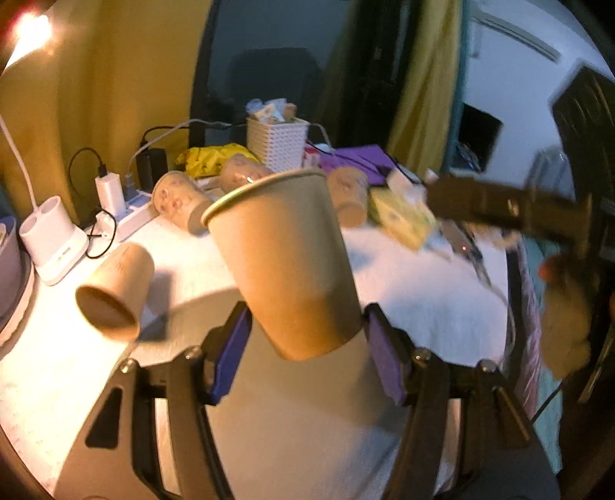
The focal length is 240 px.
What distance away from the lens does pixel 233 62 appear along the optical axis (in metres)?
0.499

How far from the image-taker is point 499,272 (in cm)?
33.4

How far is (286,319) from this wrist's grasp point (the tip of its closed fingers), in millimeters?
38

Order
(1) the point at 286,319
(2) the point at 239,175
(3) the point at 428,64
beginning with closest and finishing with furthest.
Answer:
(1) the point at 286,319
(2) the point at 239,175
(3) the point at 428,64

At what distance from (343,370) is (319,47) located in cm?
107.6

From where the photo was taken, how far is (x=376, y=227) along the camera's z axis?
0.374m

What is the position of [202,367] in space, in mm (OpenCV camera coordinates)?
(-36, 41, 70)

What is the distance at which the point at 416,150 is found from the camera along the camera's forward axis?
96.1cm

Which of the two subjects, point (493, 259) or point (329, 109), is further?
point (329, 109)

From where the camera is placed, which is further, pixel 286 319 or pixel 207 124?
pixel 207 124

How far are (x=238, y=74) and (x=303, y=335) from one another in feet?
2.400

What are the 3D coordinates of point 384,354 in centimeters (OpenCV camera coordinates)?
(3.1, 4.2, 8.4)

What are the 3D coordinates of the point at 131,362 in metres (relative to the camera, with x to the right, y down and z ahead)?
(-0.063, 0.041, 0.061)

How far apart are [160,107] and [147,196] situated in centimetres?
14.7

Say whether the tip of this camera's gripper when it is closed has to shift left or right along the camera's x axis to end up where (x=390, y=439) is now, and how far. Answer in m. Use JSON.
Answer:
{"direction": "right", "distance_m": 0.071}

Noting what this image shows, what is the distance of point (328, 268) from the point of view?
95 mm

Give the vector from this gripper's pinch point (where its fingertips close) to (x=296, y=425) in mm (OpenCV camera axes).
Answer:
(-7, 101, 15)

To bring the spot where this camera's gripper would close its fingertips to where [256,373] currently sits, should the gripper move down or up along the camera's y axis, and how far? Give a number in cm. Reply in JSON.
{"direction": "down", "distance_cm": 6.8}

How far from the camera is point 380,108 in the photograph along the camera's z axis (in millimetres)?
923

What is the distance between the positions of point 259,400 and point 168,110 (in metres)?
0.407

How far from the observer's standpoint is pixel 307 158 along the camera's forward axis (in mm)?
478

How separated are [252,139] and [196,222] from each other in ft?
0.805

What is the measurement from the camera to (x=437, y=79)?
2.475ft

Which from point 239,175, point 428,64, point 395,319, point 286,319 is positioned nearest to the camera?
point 286,319

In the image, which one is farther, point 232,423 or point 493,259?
point 493,259

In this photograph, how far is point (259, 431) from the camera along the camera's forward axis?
0.450ft

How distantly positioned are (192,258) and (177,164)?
0.747 ft
